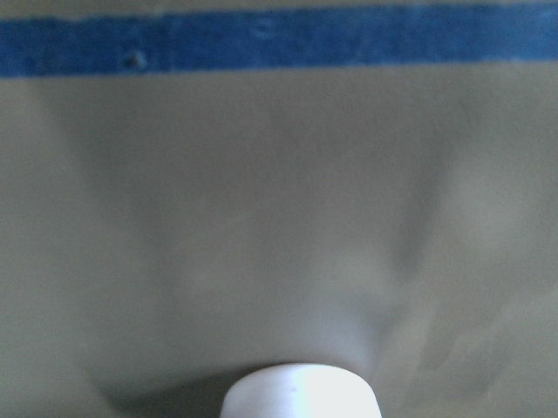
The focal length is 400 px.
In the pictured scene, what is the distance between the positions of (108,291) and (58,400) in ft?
0.273

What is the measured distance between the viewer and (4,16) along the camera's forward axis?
62 millimetres

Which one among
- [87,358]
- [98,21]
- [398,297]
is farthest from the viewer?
[87,358]

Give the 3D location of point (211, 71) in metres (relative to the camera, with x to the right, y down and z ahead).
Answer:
(-0.012, -0.023, 0.069)

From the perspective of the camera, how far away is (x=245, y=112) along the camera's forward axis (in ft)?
0.244

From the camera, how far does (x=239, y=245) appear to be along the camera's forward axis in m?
0.099

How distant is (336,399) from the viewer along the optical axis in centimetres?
12.9

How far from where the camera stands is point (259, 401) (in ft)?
0.431

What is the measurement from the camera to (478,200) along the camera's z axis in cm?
9.1

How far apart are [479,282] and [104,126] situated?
10.2cm

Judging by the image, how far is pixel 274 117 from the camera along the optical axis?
0.247ft

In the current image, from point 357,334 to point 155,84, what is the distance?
0.323 feet

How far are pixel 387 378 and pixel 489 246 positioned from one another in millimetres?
76

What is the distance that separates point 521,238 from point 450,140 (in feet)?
0.129

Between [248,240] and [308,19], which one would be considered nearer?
[308,19]

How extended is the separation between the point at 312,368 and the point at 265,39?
11.1 cm

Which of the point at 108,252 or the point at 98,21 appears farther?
the point at 108,252

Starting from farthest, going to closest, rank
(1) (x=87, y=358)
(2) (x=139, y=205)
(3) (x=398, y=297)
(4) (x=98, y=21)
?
(1) (x=87, y=358)
(3) (x=398, y=297)
(2) (x=139, y=205)
(4) (x=98, y=21)

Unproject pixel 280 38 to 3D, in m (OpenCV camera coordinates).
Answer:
(0.000, -0.028, 0.066)

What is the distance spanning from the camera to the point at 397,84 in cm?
7.1

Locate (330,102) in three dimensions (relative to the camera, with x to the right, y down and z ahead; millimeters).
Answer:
(9, -19, 73)

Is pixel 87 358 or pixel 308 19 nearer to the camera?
pixel 308 19

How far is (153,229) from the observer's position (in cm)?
9.5
